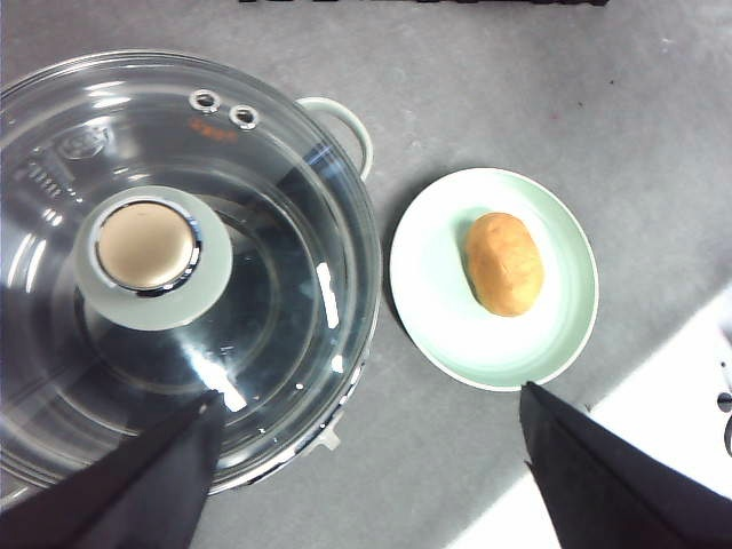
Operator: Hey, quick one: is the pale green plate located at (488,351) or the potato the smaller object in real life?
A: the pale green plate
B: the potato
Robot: B
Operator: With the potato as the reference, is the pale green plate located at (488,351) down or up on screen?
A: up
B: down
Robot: B
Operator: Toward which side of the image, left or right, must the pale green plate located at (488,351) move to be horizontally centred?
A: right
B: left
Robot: B
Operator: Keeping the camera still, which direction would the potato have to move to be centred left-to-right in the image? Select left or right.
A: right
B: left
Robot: B
